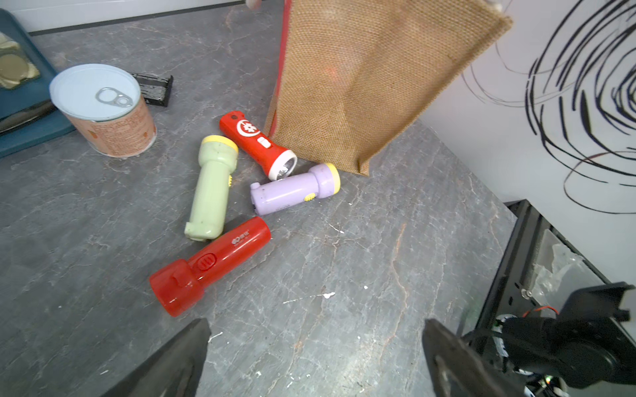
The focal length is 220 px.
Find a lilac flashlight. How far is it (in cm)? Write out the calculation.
Pixel: (281, 193)
Edge pixels: (252, 201), (339, 175)
Apparent size = √((339 - 252)² + (201 - 175)²) = 91 px
Actual size ≈ 12.1 cm
Depth = focal length · actual size / apparent size = 220 · 12.1 / 91 = 29.3 cm
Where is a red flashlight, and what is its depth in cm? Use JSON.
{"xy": [180, 283], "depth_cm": 20.6}
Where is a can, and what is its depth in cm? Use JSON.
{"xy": [96, 93], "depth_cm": 23.8}
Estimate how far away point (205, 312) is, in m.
0.240
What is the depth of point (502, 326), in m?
0.321
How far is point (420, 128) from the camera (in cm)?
48.8
